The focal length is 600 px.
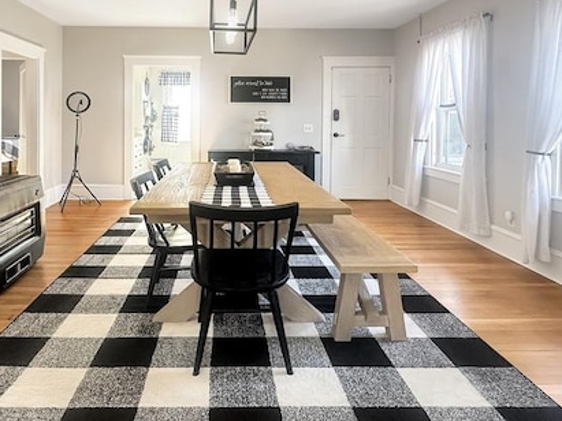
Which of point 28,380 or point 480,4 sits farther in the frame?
point 480,4

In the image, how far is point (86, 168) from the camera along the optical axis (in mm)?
8026

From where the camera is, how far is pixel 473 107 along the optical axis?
18.1 ft

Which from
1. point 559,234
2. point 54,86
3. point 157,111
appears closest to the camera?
point 559,234

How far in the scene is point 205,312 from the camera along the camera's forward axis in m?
2.58

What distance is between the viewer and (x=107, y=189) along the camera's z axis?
318 inches

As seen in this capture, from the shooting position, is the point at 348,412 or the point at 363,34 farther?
the point at 363,34

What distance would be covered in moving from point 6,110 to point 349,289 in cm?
784

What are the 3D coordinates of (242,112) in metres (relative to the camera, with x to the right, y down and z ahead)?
(-0.53, -1.34, 8.16)

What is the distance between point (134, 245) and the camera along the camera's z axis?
5.11 metres

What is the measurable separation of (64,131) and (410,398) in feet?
22.1

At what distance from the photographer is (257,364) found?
2.67 m

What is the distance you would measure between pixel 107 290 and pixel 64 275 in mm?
534

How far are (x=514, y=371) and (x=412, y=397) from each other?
23.6 inches

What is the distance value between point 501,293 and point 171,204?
7.75 feet

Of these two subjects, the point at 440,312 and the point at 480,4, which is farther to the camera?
the point at 480,4

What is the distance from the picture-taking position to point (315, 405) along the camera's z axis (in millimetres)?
2299

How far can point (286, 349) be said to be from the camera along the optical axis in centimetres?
258

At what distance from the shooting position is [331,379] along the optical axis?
8.34 feet

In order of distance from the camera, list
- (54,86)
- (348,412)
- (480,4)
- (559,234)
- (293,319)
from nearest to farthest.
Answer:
(348,412) → (293,319) → (559,234) → (480,4) → (54,86)

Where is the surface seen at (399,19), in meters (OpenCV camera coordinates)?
(1.45, -2.34, 7.47)

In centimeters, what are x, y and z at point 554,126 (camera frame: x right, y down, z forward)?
(186, -57, 423)

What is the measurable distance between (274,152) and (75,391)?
566cm
